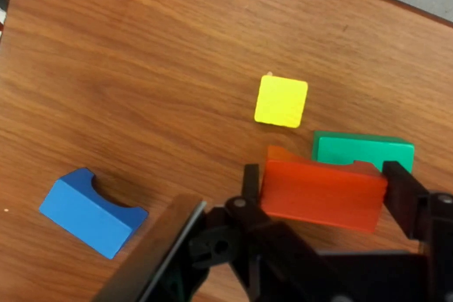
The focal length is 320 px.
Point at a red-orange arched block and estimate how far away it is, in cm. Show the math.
Position in the image: (313, 192)
Opposite edges: (317, 223), (328, 164)
Size in the image = sqrt((328 - 317)^2 + (223 - 164)^2) = 60 px
Actual size: about 3.0 cm
Depth = focal length * actual size / size in the image = 320 * 3.0 / 60 = 16.0 cm
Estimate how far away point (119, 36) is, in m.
0.224
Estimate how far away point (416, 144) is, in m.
0.232
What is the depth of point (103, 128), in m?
0.235
